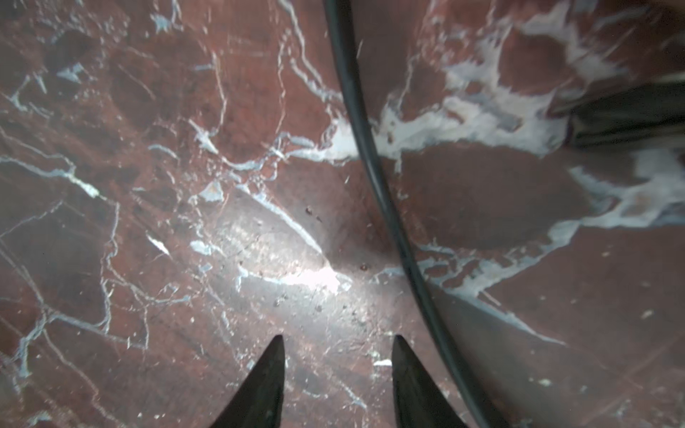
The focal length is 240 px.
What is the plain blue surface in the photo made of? It isn't plain blue; it's reddish-brown and looks like marble.
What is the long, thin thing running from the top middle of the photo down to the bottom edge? It looks like a black cable or cord.
Along the approach vector, what's the offset from the TCP to the point located at (370, 155)? 4.5 centimetres
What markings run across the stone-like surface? Irregular whitish veins
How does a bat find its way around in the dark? Many bats make high-pitched calls and listen for the echoes.
